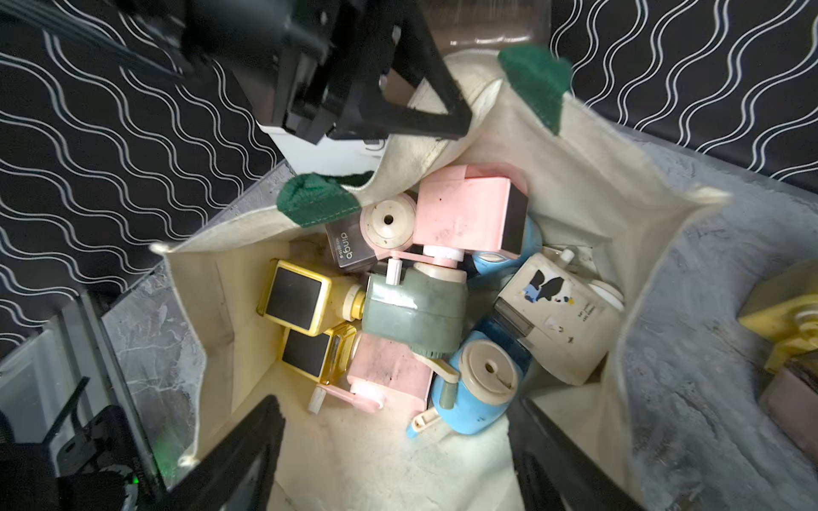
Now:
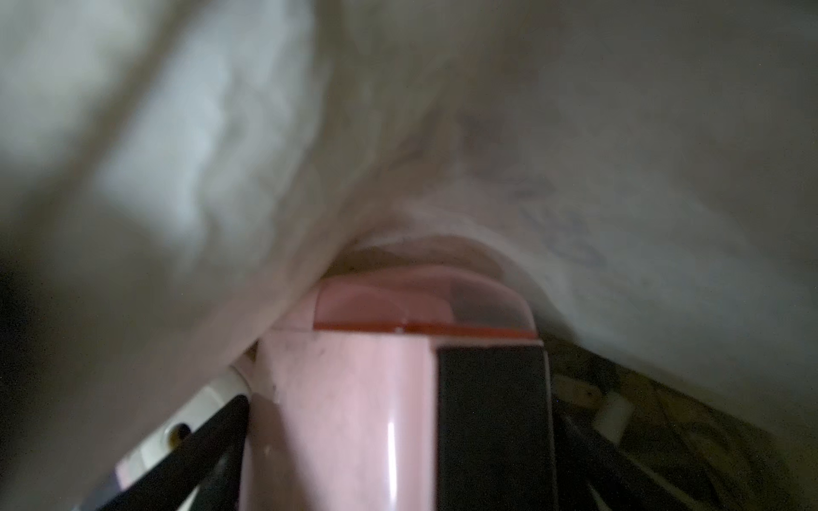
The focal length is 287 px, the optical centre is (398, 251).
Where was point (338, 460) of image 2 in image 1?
[453, 209]
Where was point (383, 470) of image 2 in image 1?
[468, 207]
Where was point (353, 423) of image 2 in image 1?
[459, 198]
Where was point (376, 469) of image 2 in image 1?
[466, 207]
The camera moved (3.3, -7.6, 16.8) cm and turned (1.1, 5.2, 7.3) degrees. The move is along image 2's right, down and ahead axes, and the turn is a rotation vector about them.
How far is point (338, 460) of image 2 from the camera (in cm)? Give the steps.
Same point in image 1: (453, 209)
Lens distortion: small, but non-square pixels can throw off triangulation
Estimated depth ≈ 6.5 cm
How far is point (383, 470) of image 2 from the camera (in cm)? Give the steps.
Same point in image 1: (468, 207)
Lens distortion: small, but non-square pixels can throw off triangulation
Estimated depth ≈ 5.9 cm
